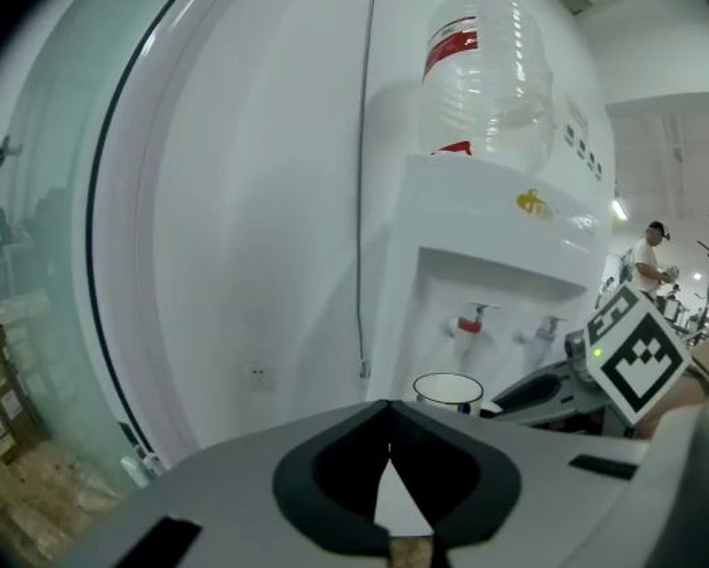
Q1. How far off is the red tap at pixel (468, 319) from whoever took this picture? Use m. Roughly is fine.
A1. 0.18

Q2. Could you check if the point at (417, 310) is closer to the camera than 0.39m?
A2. yes

